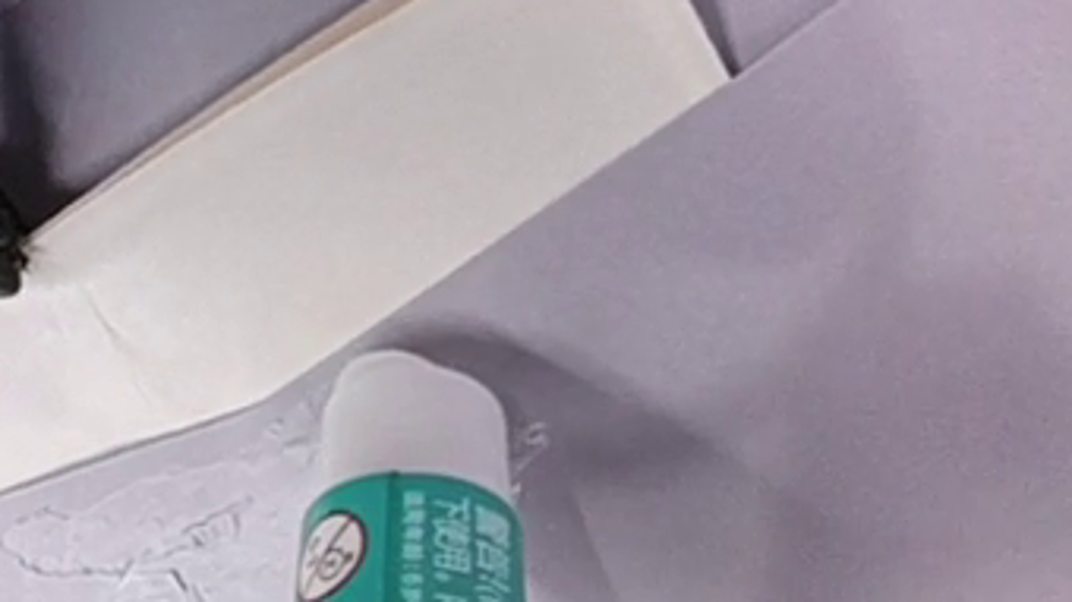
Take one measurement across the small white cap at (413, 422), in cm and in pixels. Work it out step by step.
Physical size ≈ 2.0 cm
Endpoints: (322, 416), (505, 429)
Size in pixels = sqrt((505 - 322)^2 + (429 - 416)^2) = 183 px
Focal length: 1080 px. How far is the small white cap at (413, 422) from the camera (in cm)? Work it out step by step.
Distance from the camera = focal length * physical size / size in pixels = 1080 * 2.0 / 183 = 11.8 cm
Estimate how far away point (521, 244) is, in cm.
12.1
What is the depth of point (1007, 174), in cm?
11.2
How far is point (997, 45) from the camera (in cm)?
11.0
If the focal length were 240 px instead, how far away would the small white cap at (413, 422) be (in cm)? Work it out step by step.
Distance from the camera = focal length * physical size / size in pixels = 240 * 2.0 / 183 = 2.6 cm
